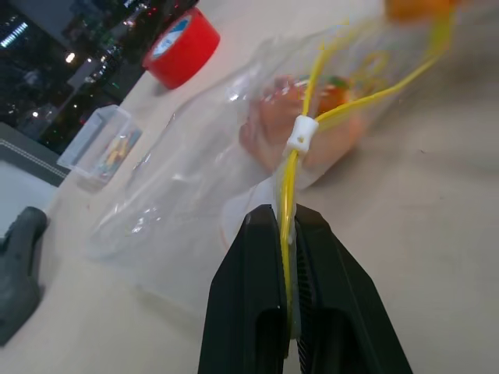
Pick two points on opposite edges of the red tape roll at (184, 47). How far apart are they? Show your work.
Actual span ≈ 10.0 cm
Opposite edges: (156, 76), (209, 23)
Apparent span = √((209 − 156)² + (76 − 23)²) = 75 px
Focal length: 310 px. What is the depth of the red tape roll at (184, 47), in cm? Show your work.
Depth = focal length × actual span / apparent span = 310 × 10.0 / 75 = 41.3 cm
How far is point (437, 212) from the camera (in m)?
0.118
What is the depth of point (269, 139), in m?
0.163
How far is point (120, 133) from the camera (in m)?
0.400
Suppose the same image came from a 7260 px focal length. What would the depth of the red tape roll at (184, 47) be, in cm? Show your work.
Depth = focal length × actual span / apparent span = 7260 × 10.0 / 75 = 968.0 cm
